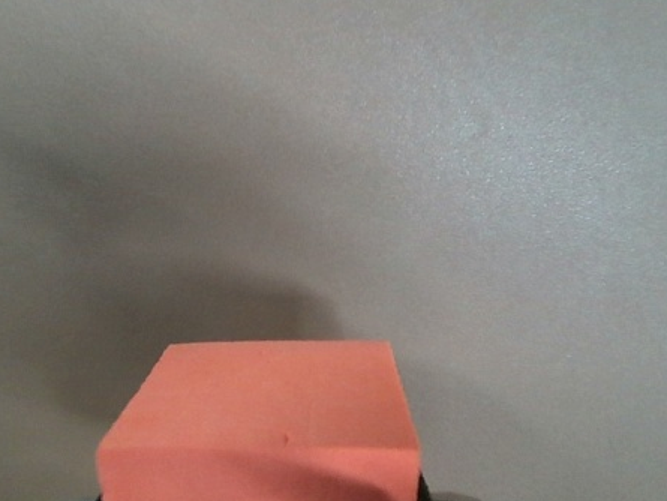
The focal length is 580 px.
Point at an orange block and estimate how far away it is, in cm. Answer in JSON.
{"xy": [260, 461], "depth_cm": 10.6}
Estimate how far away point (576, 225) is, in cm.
20.5
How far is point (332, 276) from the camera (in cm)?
21.2
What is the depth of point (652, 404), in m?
0.215
